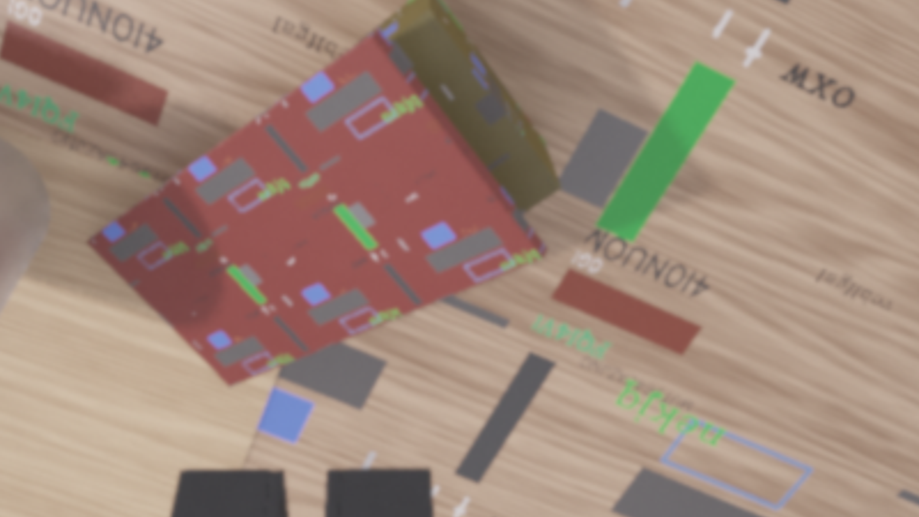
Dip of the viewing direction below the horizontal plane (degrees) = 65
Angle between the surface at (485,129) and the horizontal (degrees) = 0
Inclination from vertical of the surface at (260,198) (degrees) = 66
